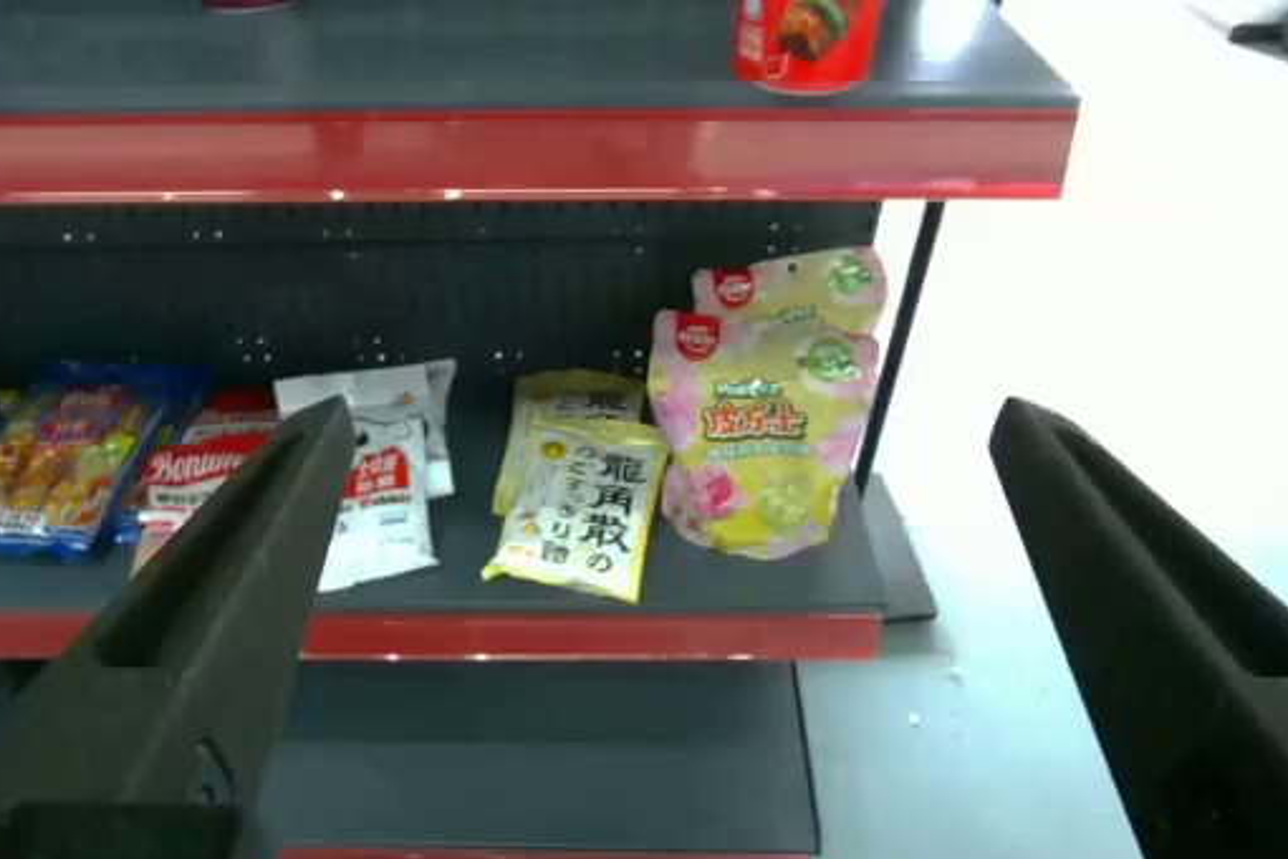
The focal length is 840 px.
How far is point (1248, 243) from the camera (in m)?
2.01
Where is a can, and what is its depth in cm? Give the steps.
Position in the image: (804, 39)
Opposite edges: (736, 46), (872, 46)
Span in pixels = 872 - 736 = 136 px
Real span ≈ 6.1 cm
Depth = focal length · real span / span in pixels = 840 · 6.1 / 136 = 37.7 cm
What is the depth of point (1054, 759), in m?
1.14
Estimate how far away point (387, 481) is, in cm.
73.1
